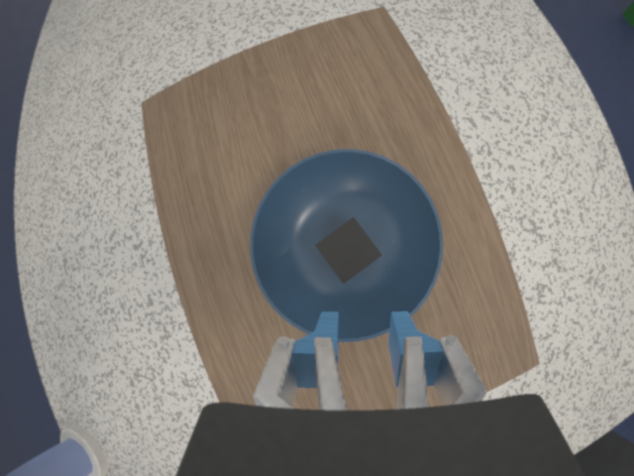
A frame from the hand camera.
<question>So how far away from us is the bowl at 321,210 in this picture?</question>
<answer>Around 30.3cm.</answer>
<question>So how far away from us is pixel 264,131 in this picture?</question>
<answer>Around 32.4cm.</answer>
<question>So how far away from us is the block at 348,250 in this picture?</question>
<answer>Around 25.7cm.</answer>
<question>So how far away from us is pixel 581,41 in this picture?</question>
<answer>Around 92.0cm.</answer>
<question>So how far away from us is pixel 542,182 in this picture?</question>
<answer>Around 28.1cm.</answer>
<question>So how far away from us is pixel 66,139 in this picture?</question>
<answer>Around 36.9cm.</answer>
